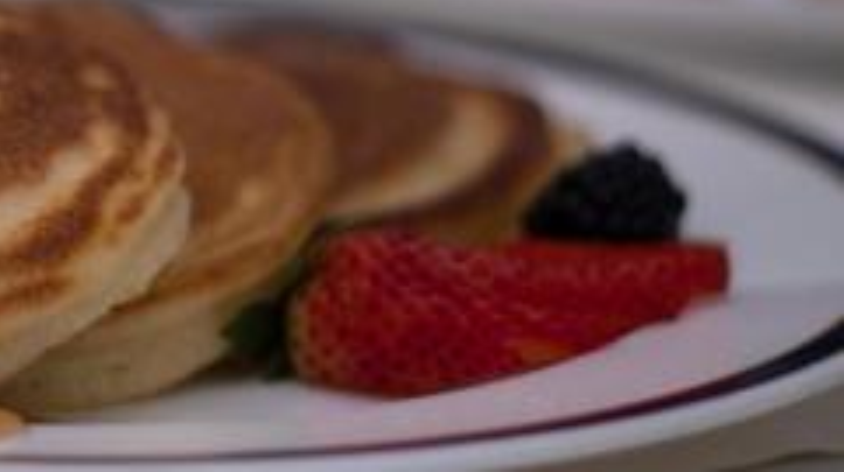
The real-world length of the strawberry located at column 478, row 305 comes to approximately 0.053 metres.
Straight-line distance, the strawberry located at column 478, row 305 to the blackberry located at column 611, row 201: 0.042 metres.
